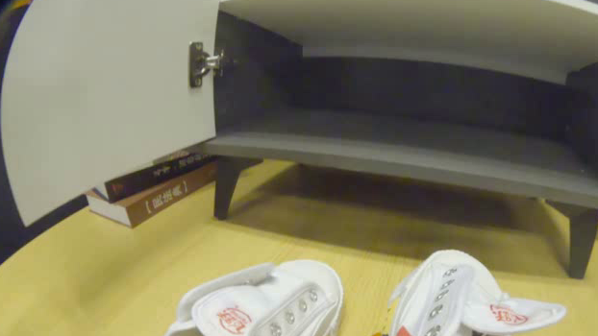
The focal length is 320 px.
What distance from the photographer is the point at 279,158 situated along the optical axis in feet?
1.033

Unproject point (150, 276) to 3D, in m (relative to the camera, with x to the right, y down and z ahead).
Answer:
(-0.180, 0.125, 0.304)

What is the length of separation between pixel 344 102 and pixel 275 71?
149 mm

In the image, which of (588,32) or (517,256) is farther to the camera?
(517,256)

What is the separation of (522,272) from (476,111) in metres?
0.319

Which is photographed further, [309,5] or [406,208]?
[406,208]

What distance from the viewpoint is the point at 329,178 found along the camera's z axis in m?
0.546

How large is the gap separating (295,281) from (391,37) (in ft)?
1.368

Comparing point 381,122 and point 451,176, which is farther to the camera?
point 381,122

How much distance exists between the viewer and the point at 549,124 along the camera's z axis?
1.277 ft

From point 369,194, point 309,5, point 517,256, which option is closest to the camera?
point 517,256

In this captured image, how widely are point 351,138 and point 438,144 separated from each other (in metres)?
0.100

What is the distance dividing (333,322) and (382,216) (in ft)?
0.743

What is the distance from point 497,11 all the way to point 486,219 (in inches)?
12.76

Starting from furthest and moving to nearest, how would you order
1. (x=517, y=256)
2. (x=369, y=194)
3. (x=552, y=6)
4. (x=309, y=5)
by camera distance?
(x=369, y=194), (x=309, y=5), (x=517, y=256), (x=552, y=6)

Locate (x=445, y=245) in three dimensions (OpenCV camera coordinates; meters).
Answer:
(0.172, 0.103, 0.324)

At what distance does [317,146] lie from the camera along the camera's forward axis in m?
0.314

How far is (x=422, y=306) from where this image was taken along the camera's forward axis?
4.87 inches

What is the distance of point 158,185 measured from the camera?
0.462m

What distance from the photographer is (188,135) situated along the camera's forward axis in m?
0.342

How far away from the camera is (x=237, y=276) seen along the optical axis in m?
0.189

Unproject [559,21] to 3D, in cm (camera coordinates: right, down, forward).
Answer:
(23.5, -19.0, 19.4)

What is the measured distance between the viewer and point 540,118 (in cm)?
39.5
